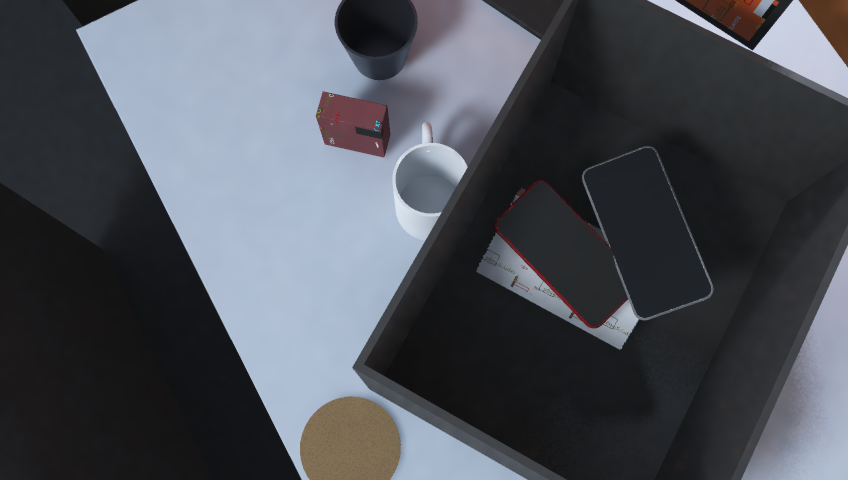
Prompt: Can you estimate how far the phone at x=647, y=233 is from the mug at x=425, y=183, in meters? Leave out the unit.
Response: 0.245

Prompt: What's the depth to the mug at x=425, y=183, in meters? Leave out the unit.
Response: 0.942

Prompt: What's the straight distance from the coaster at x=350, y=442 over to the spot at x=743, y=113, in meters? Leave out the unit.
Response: 0.500

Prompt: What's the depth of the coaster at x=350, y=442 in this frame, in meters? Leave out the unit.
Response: 0.875

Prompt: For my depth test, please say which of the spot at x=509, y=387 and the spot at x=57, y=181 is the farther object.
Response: spot at x=57, y=181

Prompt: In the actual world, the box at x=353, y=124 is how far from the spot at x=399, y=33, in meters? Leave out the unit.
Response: 0.157

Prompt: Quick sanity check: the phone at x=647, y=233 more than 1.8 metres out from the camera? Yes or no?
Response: No.

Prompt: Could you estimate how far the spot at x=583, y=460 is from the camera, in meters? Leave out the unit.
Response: 0.872

